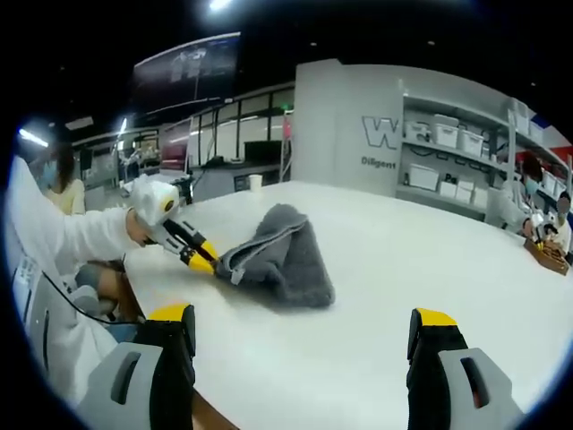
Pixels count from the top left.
The depth at the small white cup located at (255,183) is 0.96 m.
The small white cup located at (255,183) lies at a distance from the grey wall located at (340,134) of about 2.19 m.
The straight-line distance between the point at (304,358) and the shelves located at (448,157) is 2.89 m.
In this image, the depth of the point at (342,63) is roughly 2.15 m.
